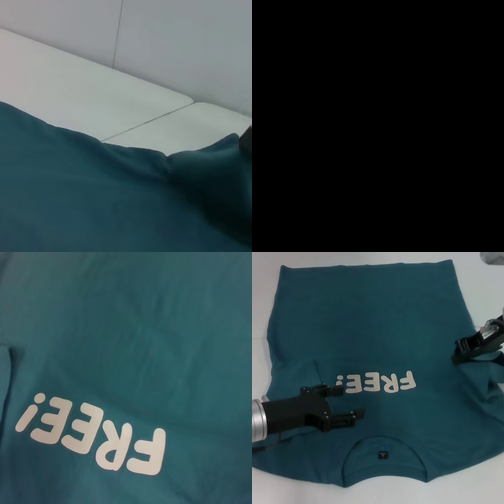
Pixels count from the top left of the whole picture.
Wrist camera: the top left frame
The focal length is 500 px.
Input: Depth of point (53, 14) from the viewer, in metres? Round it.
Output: 1.02
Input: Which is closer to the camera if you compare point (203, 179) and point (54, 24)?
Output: point (203, 179)
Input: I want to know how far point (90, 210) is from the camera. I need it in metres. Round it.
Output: 0.47
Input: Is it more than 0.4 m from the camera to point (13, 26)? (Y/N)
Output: Y
